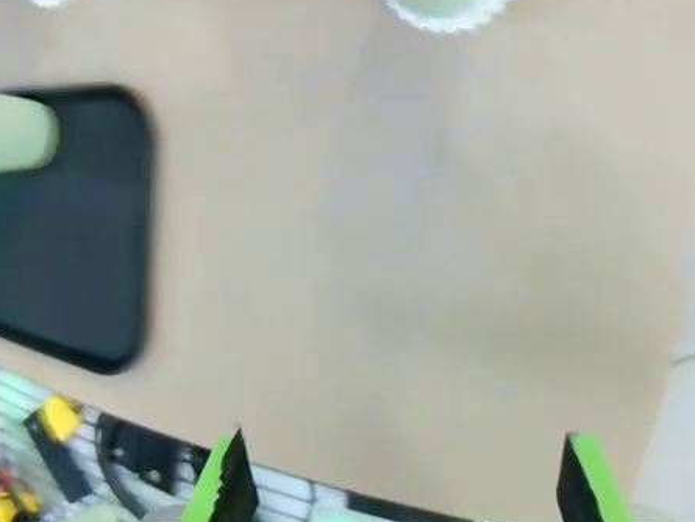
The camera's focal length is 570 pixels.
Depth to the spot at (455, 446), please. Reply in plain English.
Close to 0.415 meters.
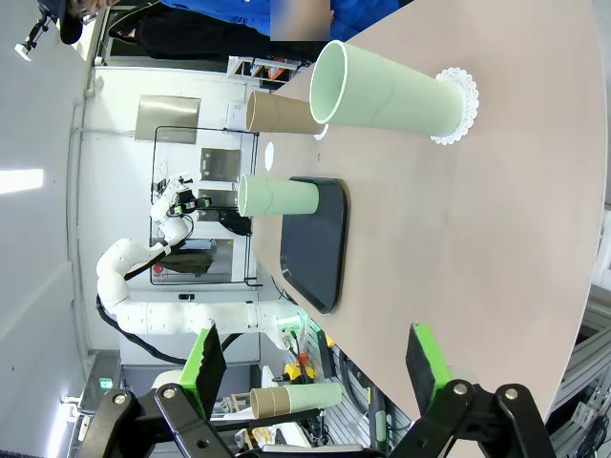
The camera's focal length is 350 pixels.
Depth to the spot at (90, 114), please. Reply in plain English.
Close to 3.626 meters.
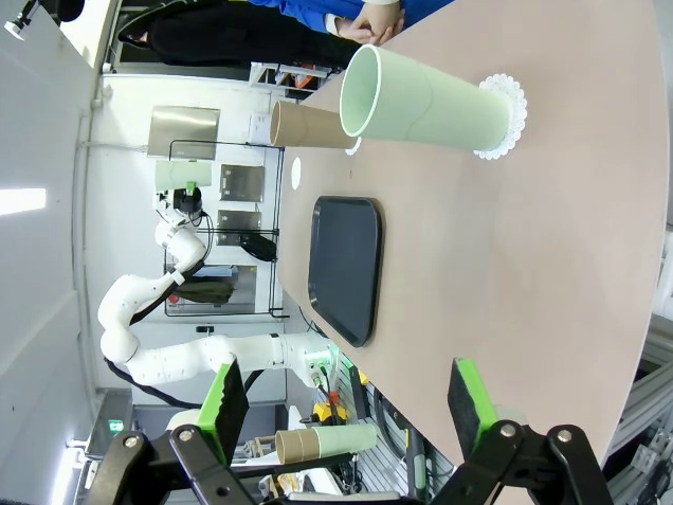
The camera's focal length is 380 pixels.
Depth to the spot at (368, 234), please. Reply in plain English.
Close to 0.657 meters.
